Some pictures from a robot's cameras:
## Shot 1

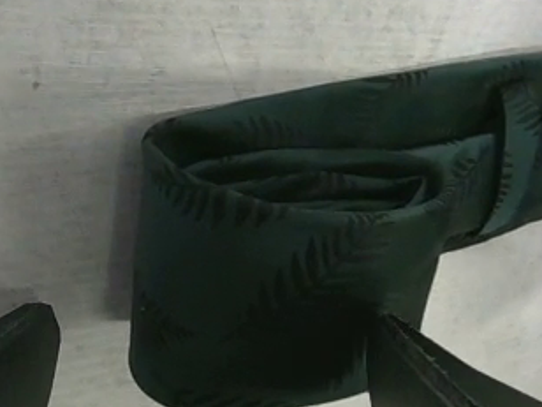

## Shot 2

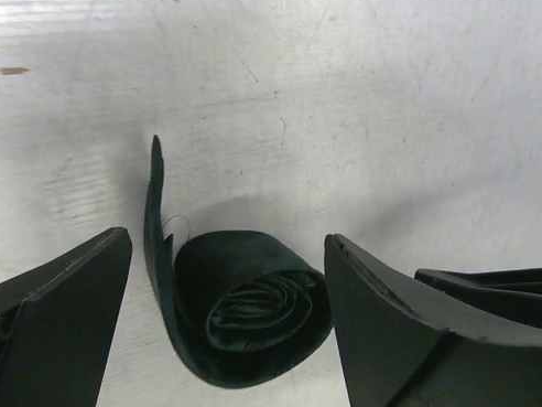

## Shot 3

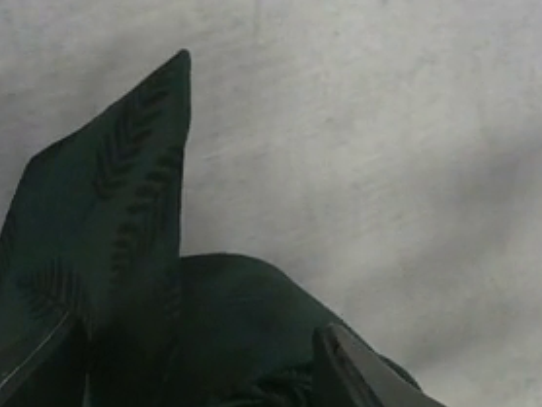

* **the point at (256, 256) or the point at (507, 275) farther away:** point at (507, 275)
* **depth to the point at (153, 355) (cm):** 15
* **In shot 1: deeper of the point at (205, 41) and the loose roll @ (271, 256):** point at (205, 41)
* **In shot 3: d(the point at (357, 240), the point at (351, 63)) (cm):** 6
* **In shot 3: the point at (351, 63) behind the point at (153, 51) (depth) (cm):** 3
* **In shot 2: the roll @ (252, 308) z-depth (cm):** 26
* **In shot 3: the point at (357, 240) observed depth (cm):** 24
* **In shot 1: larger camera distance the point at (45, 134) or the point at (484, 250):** point at (484, 250)
